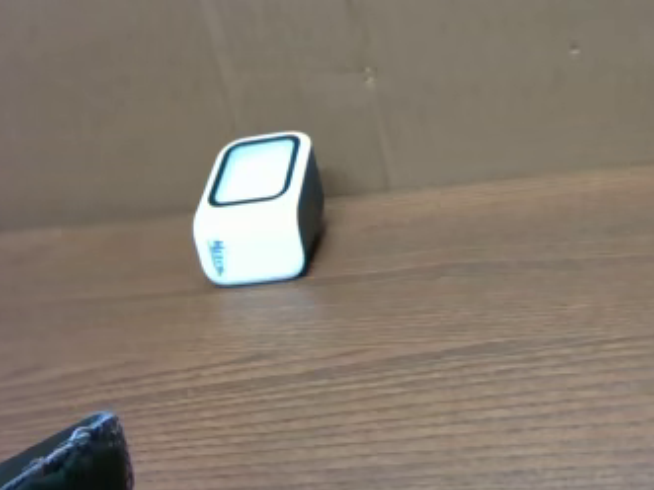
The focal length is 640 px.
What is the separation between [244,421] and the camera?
1.328 ft

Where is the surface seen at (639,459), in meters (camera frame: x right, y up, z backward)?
(0.151, -0.105, -0.295)

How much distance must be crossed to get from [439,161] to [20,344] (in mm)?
398

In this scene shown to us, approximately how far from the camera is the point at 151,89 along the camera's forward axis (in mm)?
696

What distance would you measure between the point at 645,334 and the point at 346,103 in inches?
14.68

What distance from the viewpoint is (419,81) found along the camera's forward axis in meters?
0.60

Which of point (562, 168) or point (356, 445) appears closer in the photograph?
point (356, 445)

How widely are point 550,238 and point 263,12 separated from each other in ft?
1.13

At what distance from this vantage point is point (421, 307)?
18.12 inches

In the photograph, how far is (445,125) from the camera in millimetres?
615

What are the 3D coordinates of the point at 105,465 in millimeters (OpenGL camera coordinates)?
(-30, -31, -97)

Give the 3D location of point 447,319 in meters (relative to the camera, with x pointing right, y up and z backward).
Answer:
(0.084, -0.051, -0.439)

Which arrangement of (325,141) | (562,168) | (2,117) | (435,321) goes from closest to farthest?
(435,321), (562,168), (325,141), (2,117)

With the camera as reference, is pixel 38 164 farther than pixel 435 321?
Yes

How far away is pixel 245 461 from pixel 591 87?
428 mm

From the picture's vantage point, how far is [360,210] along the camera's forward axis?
638 millimetres

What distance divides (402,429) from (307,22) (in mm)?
404

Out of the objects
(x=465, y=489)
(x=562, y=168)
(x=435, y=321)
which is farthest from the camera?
(x=562, y=168)

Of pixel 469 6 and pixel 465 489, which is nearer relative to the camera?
pixel 465 489

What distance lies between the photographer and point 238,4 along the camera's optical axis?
62.1 cm

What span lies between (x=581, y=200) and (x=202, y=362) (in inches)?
13.28

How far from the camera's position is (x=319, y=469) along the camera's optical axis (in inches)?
13.87

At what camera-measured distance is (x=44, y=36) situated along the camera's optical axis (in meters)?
0.70
